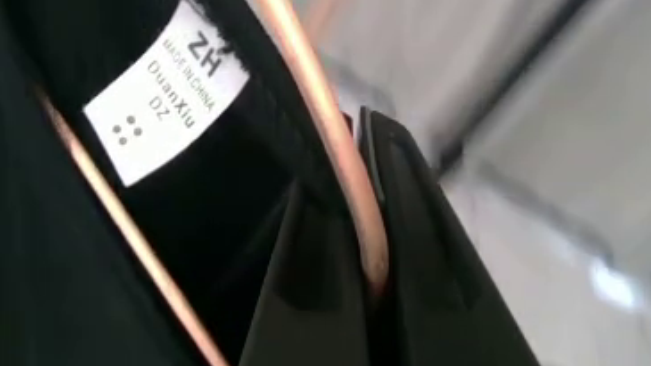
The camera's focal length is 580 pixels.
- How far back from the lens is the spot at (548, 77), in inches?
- 47.5 in.
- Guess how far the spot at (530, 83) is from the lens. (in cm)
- 120.8 cm.
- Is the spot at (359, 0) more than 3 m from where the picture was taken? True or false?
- False.
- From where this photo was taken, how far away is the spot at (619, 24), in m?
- 1.069 m.
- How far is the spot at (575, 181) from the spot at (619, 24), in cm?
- 45.5 cm.
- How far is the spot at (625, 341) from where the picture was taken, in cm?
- 145.7 cm.
